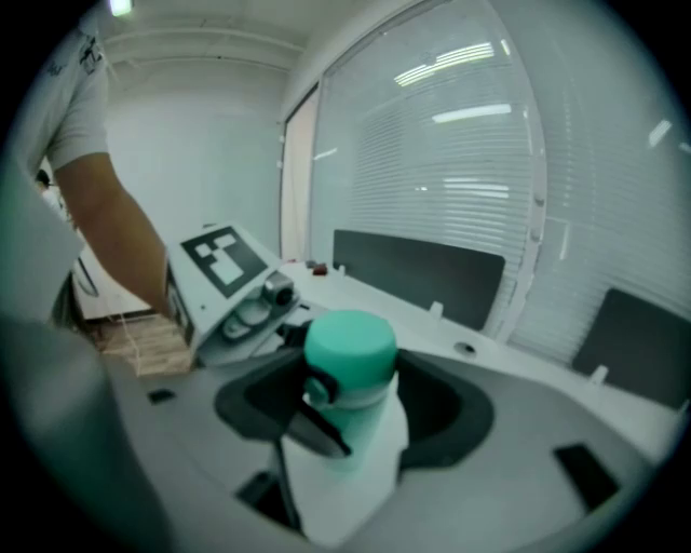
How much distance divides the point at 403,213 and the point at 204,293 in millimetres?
648

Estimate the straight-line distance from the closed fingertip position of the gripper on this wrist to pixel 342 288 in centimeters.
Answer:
61.9

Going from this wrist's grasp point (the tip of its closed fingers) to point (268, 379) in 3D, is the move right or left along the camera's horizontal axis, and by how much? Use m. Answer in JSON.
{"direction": "left", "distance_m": 0.027}

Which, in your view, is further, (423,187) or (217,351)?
(423,187)

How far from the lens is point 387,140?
591mm

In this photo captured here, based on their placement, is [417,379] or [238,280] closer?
[417,379]

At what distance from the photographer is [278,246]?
2017 millimetres

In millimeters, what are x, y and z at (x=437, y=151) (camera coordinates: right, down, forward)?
(309, -417, 445)

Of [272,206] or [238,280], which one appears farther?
[272,206]

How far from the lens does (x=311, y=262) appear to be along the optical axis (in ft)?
3.545

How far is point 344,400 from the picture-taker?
7.9 centimetres

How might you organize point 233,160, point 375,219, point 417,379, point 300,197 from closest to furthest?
point 417,379, point 375,219, point 233,160, point 300,197

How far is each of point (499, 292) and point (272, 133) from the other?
8.454 feet

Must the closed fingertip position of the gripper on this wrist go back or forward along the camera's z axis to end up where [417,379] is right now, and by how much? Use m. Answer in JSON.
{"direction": "back", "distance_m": 0.038}

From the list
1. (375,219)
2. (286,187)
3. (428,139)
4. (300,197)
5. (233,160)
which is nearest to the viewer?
(428,139)

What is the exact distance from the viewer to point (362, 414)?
0.275 feet

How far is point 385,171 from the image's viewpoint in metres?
0.628

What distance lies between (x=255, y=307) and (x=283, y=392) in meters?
0.069

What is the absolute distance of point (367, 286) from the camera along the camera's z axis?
0.749m

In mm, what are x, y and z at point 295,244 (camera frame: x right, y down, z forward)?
(-779, -404, 2305)

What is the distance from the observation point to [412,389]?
72 millimetres

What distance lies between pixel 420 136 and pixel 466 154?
0.660ft

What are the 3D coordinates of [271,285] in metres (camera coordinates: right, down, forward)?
(-0.061, 0.011, 0.122)

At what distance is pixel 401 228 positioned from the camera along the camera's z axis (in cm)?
61.6

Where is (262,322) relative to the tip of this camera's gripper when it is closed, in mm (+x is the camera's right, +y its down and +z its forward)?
(-59, -14, 7)

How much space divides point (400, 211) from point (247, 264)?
616 millimetres

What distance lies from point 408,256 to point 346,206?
1.585 ft
